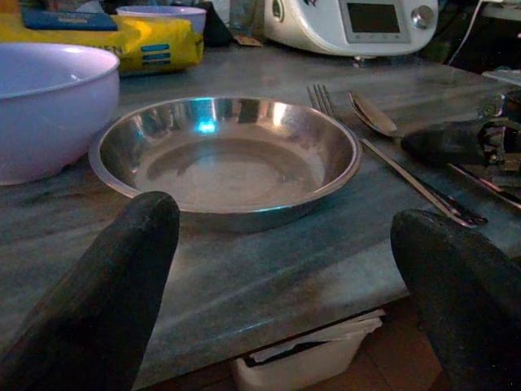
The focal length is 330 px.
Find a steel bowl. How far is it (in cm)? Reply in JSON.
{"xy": [242, 163], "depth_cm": 23.0}
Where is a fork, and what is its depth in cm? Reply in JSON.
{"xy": [445, 204], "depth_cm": 19.7}
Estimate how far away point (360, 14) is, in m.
0.50
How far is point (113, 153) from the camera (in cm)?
19.3
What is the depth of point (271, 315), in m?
0.14
